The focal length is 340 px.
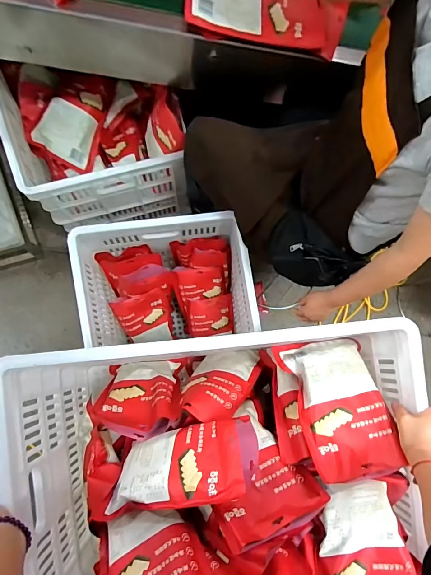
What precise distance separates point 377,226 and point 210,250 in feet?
1.824

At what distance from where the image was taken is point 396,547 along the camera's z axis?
46.3cm

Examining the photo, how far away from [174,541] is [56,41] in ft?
4.061

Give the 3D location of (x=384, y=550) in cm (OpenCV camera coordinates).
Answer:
(27.5, 42.4, 46.6)

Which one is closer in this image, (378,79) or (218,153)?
(378,79)

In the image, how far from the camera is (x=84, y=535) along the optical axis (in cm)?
65.8

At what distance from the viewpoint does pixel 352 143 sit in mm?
631

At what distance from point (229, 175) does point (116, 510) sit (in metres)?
0.765

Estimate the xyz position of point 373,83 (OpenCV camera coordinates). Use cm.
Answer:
(24.9, -30.4, 59.3)

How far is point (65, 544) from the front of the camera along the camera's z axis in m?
0.578

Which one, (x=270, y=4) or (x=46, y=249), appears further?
(x=46, y=249)

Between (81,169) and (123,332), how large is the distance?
507 mm

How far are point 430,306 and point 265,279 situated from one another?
0.703 metres

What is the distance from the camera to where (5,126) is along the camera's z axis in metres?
1.044

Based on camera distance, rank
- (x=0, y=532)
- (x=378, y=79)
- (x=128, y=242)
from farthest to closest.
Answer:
(x=128, y=242) > (x=378, y=79) > (x=0, y=532)

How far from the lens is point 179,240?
1.098 metres

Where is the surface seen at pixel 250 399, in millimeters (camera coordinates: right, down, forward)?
(78, 245, 701)

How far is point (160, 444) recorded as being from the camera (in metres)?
0.596

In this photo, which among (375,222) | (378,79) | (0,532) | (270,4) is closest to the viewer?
(0,532)

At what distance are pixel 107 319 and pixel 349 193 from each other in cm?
79.1

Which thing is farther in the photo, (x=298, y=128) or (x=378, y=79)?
(x=298, y=128)

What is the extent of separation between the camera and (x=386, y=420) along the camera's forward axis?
544mm

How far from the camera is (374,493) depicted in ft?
1.690
